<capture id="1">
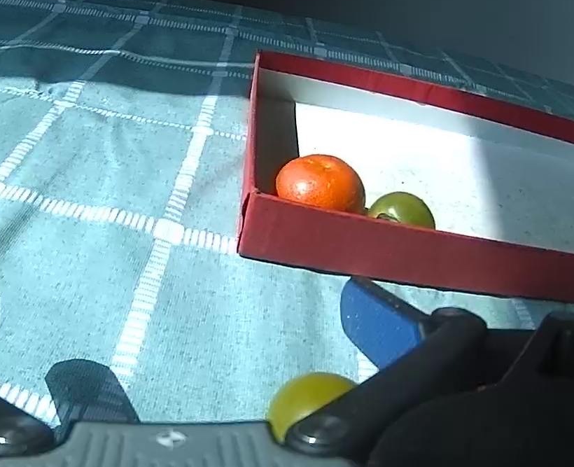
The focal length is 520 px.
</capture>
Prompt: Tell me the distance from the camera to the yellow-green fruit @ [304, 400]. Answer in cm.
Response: Roughly 14.4cm

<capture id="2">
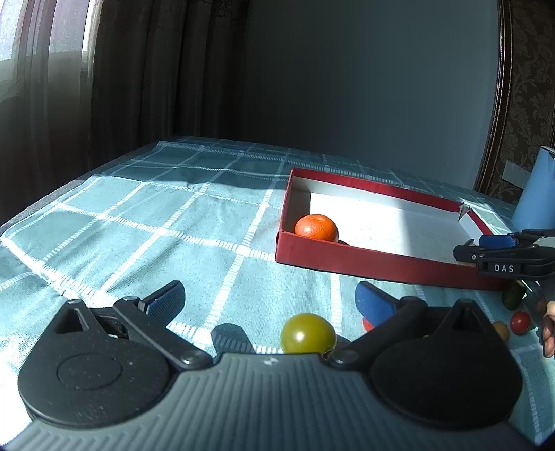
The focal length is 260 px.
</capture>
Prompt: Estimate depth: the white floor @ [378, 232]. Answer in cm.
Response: Roughly 30.9cm

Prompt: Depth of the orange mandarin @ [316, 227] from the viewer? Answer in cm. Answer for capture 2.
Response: Roughly 23.6cm

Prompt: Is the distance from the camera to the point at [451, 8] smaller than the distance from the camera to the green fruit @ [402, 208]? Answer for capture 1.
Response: No

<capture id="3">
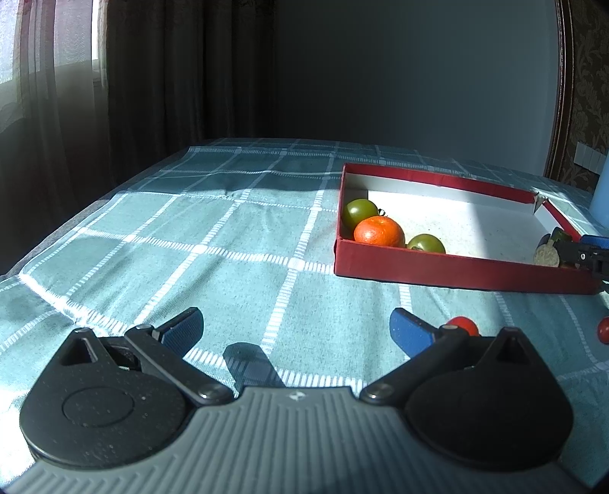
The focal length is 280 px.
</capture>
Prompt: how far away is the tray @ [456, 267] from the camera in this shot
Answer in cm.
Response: Roughly 19.3cm

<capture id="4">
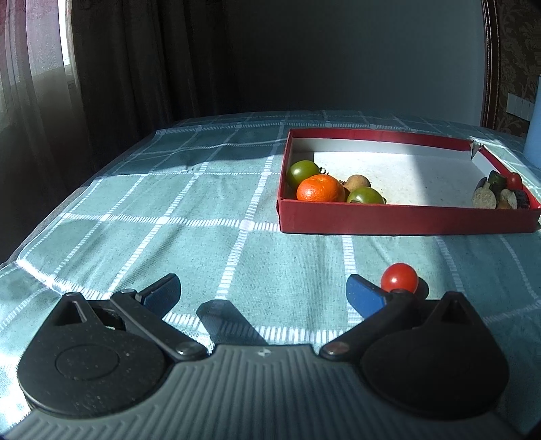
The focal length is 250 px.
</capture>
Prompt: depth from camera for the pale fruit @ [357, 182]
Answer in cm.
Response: Roughly 22.3cm

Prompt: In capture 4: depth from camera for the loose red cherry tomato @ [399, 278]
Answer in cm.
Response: Roughly 13.9cm

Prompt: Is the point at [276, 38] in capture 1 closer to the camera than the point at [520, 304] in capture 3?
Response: No

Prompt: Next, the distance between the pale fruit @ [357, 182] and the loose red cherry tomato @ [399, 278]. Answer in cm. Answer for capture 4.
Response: Roughly 11.0cm

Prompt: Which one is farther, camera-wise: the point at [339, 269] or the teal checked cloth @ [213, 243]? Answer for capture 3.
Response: The teal checked cloth @ [213, 243]

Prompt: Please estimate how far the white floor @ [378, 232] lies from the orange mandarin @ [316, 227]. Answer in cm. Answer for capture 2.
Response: Roughly 11.9cm

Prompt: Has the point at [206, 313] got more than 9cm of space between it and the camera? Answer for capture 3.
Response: Yes

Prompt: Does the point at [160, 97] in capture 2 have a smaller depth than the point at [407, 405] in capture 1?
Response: No

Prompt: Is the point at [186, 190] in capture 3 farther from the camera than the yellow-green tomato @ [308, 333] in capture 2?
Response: Yes

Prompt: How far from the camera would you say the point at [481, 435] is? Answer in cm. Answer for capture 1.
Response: Roughly 6.4cm

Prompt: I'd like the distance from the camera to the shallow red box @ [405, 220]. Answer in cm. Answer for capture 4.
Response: Roughly 18.6cm

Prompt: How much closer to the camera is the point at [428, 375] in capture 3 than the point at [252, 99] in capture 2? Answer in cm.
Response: 117.2cm

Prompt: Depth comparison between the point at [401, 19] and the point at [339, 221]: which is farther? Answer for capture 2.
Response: The point at [401, 19]

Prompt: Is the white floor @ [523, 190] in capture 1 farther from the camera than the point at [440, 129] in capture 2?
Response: No

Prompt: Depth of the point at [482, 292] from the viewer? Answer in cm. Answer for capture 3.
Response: Roughly 20.0cm

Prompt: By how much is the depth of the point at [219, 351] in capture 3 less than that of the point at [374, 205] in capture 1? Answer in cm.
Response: 8.2cm

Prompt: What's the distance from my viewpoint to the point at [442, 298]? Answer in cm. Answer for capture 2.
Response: Roughly 21.0cm

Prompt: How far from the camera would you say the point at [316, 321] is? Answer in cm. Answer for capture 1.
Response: Roughly 21.1cm

